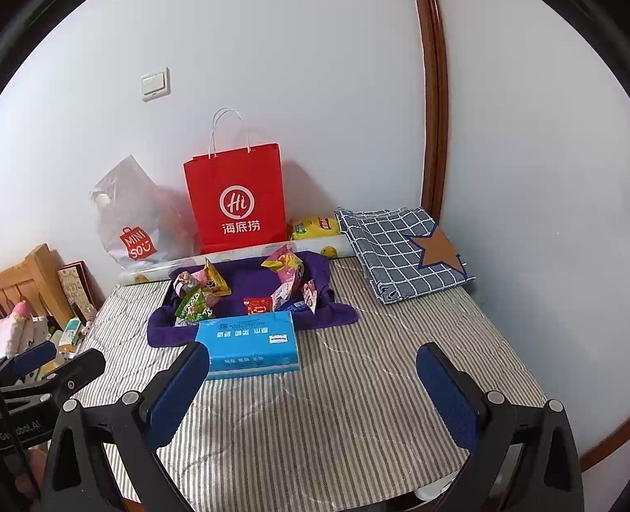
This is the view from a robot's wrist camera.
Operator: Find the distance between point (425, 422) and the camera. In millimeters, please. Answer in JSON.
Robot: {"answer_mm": 263}
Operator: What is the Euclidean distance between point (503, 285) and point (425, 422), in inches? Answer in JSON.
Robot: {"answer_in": 16.6}
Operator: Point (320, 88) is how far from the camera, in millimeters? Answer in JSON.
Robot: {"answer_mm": 573}
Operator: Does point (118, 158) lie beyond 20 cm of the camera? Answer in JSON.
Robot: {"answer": true}
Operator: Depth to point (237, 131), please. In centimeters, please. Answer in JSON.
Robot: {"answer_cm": 59.4}
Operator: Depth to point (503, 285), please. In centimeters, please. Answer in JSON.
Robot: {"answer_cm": 49.0}
